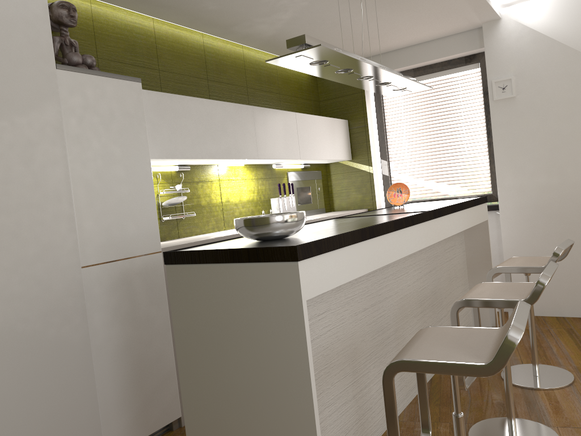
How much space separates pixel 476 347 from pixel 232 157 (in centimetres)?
253

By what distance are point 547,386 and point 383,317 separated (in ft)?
3.74

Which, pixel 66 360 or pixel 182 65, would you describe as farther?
pixel 182 65

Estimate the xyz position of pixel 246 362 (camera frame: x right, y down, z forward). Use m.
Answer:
(-0.17, 0.54, 1.89)

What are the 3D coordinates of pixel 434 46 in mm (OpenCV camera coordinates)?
(1401, -1666, 4901)

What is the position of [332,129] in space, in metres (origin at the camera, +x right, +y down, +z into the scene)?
(0.43, -0.90, 5.14)

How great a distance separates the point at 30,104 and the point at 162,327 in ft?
4.57

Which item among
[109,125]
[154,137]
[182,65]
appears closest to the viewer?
[109,125]

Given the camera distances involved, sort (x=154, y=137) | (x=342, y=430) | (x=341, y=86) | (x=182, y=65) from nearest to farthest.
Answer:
1. (x=342, y=430)
2. (x=154, y=137)
3. (x=182, y=65)
4. (x=341, y=86)

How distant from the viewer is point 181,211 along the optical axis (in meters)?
3.77

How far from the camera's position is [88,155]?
2.61 metres

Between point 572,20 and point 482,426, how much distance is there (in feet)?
11.1

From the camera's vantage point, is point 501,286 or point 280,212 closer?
point 501,286

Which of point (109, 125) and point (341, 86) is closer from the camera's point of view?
point (109, 125)

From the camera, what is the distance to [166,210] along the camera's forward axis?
3.65m

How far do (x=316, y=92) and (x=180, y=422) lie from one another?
3806 mm

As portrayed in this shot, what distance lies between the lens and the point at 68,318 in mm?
2452

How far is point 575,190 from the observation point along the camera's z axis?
4264mm

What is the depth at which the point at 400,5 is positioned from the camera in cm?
385

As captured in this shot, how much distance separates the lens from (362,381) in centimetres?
252

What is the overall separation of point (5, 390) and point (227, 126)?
226 cm

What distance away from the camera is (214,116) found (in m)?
3.65

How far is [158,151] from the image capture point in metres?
3.18
